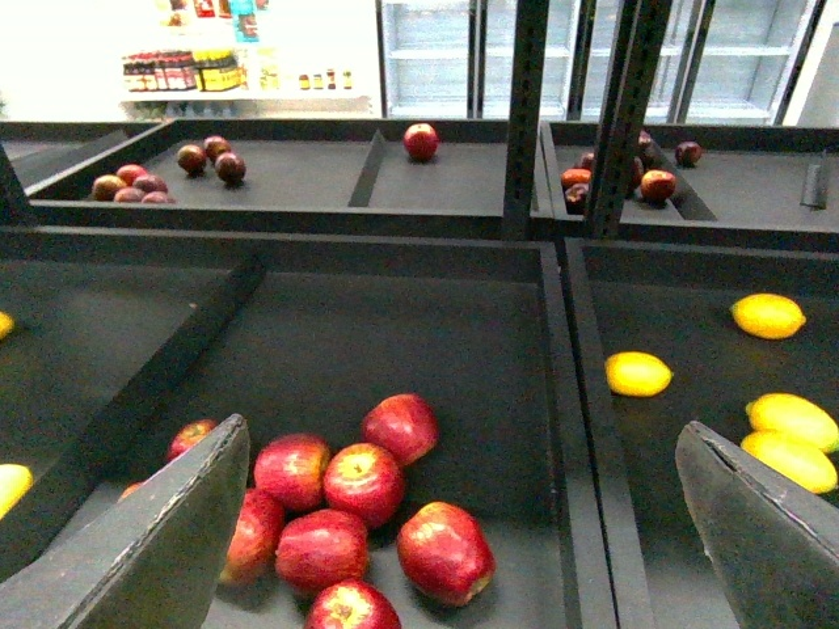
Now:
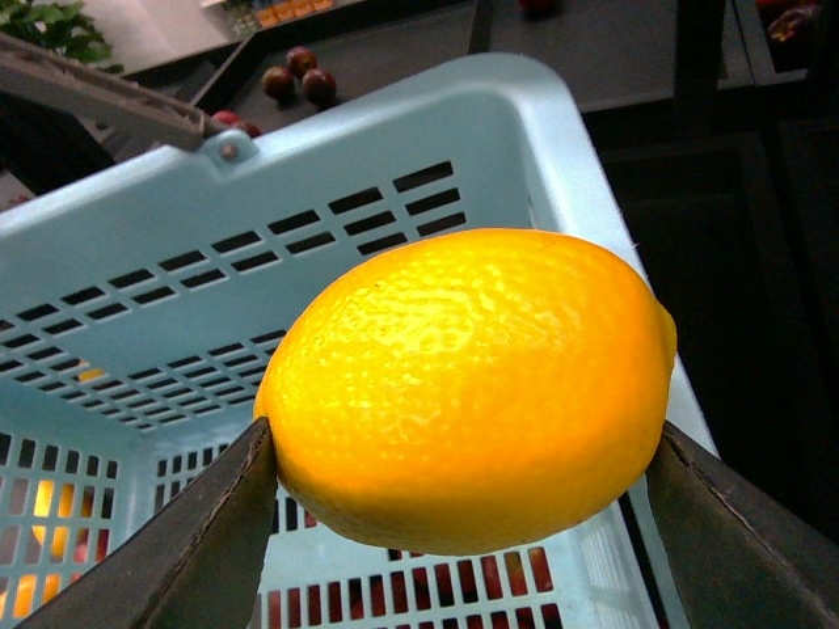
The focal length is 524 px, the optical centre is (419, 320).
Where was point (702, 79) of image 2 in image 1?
[519, 203]
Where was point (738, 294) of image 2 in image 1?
[532, 337]
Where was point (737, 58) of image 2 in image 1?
[544, 205]
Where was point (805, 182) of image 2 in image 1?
[575, 272]
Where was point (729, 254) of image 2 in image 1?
[529, 316]
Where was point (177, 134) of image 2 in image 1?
moved
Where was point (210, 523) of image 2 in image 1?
on the gripper
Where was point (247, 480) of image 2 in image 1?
on the gripper
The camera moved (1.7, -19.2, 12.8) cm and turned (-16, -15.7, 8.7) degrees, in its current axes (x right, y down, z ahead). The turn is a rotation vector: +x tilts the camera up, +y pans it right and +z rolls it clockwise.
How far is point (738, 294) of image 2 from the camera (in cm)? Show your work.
Match in image 1: (532, 337)
Lens distortion: small
Without the rotation = (532, 337) rotated by (16, 15.7, -8.7) degrees = (694, 149)
Shift in y = 149 − 294 = -145 px
Pixels from centre = 149 − 320 = -171 px
Depth = (focal length × move down − pixels from centre × move ahead) ÷ shift = (524 × (-19.2) − (-171) × 12.8) ÷ (-145) = (-10060.8 − (-2188.8)) ÷ (-145) = -7872 ÷ (-145) = 54.3 cm
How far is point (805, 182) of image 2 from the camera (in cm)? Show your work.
Match in image 1: (575, 272)
Lens distortion: small
Without the rotation = (575, 272) rotated by (16, 15.7, -8.7) degrees = (747, 56)
Shift in y = 56 − 182 = -126 px
Pixels from centre = 56 − 320 = -264 px
Depth = (focal length × move down − pixels from centre × move ahead) ÷ shift = (524 × (-19.2) − (-264) × 12.8) ÷ (-126) = (-10060.8 − (-3379.2)) ÷ (-126) = -6681.6 ÷ (-126) = 53.0 cm
